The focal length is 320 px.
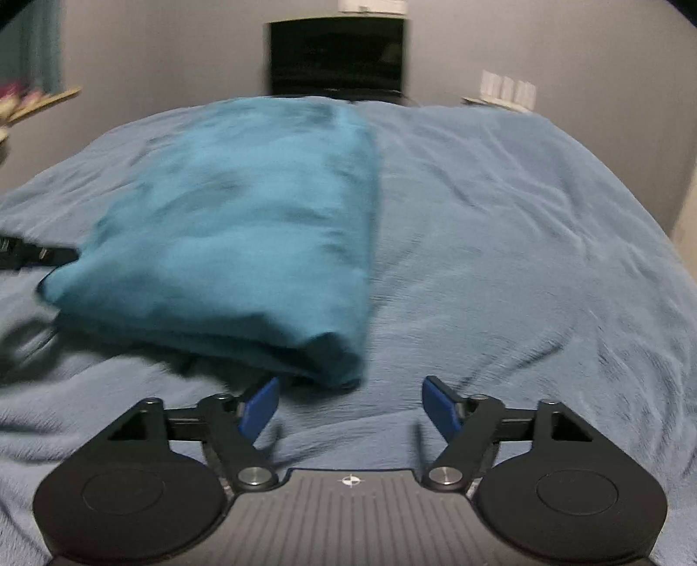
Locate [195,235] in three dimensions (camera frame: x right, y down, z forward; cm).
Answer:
(-10.0, -3.9, 18.9)

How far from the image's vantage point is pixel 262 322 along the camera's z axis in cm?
16.8

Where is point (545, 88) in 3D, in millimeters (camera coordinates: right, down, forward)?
(1066, -1133, 1235)

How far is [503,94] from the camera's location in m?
1.340

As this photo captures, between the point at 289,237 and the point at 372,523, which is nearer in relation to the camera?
the point at 372,523

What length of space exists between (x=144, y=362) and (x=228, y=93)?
2.125 m

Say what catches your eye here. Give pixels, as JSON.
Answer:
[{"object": "dark screen", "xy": [335, 54]}]

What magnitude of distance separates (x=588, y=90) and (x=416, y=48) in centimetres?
101.3

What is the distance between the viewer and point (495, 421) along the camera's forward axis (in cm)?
7.7

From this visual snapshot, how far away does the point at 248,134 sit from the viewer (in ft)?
1.014

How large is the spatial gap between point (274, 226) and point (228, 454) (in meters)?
0.165

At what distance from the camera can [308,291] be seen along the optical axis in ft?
0.596

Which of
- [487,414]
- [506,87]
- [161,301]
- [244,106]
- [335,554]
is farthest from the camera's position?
[506,87]

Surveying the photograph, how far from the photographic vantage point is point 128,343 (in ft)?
0.676

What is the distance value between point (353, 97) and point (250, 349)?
1708mm

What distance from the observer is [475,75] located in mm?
1329

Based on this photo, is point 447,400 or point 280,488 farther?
point 447,400

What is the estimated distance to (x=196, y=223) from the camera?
0.643 ft
